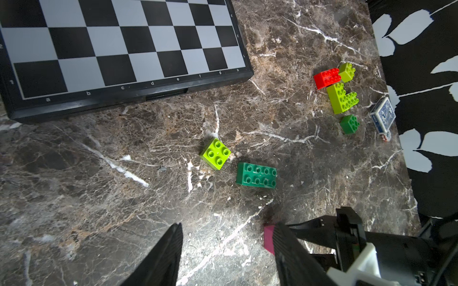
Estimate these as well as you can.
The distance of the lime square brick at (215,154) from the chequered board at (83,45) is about 18.5cm.
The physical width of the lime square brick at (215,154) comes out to 3.5cm.
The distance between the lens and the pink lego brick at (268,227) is 26.1cm.
